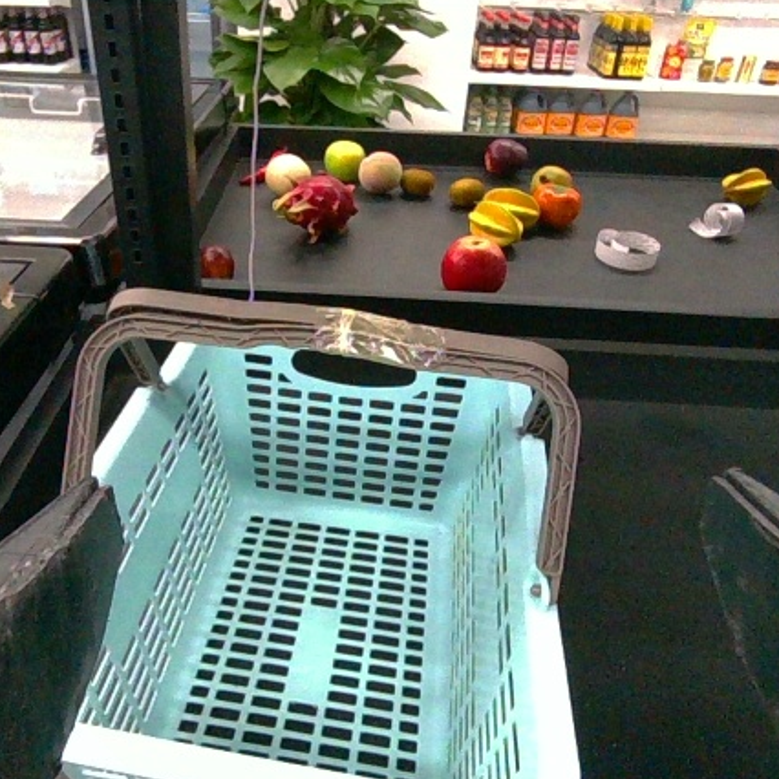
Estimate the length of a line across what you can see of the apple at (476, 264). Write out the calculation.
Physical size ≈ 9.6 cm
Edge pixels: (441, 264), (507, 264)
Size in pixels = 507 − 441 = 66 px
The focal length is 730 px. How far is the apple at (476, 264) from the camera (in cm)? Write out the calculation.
Depth = focal length × physical size / size in pixels = 730 × 9.6 / 66 = 106.2 cm
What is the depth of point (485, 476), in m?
0.594
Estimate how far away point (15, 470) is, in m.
0.691
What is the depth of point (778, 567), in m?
0.084
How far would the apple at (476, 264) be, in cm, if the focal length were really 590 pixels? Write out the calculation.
Depth = focal length × physical size / size in pixels = 590 × 9.6 / 66 = 85.8 cm
